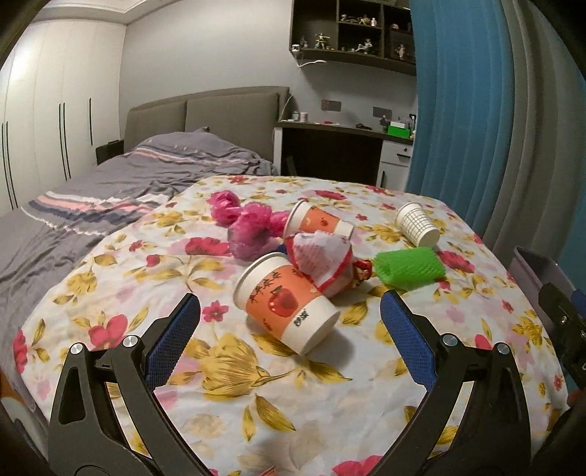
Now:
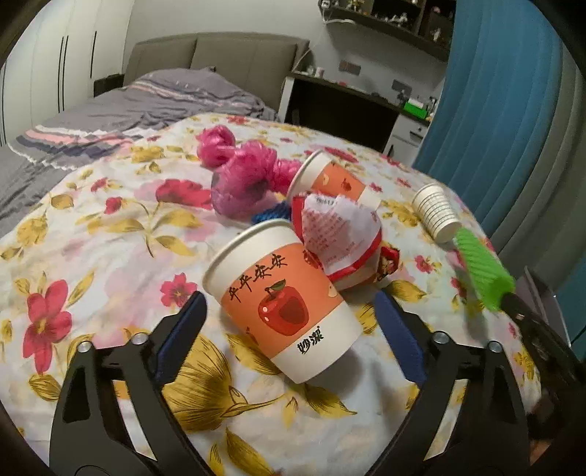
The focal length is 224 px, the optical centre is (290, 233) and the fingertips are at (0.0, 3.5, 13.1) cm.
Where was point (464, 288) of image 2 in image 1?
[447, 281]
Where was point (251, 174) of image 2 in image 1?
[255, 226]
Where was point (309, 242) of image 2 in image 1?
[301, 266]
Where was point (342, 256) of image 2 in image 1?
[326, 271]
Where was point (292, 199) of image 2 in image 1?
[286, 239]
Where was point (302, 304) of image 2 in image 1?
[293, 297]
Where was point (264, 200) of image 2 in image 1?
[269, 244]
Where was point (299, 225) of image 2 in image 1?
[292, 256]
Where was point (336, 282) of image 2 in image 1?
[324, 290]
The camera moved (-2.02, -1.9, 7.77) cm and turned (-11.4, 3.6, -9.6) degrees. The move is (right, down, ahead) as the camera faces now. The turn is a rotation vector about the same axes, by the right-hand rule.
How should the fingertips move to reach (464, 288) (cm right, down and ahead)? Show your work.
Same point in image 1: (447, 281)
Lens distortion: too large to triangulate
Depth by eye ≈ 22.5 cm
Right of the camera ≈ 23.3 cm
Down from the camera ≈ 7.4 cm
Offset = (right, down, depth) - fingertips = (23.3, 7.4, 22.5) - (0.0, 3.5, 13.1) = (23.3, 3.9, 9.4) cm
Between the fingers? no
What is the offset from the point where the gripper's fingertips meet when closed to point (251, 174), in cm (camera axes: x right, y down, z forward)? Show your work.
Same point in image 1: (255, 226)
Lens distortion: small
With the camera's turn undone = (255, 226) rotated by (11.4, -3.6, 9.6) degrees = (245, 173)
Shift in x = 245 - 251 = -6 px, too small to triangulate
Depth by eye ≈ 20.0 cm
Right of the camera ≈ -3.6 cm
Down from the camera ≈ -5.5 cm
Offset = (right, down, depth) - fingertips = (-3.6, -5.5, 20.0) - (0.0, 3.5, 13.1) = (-3.6, -9.0, 6.9) cm
Between the fingers? no
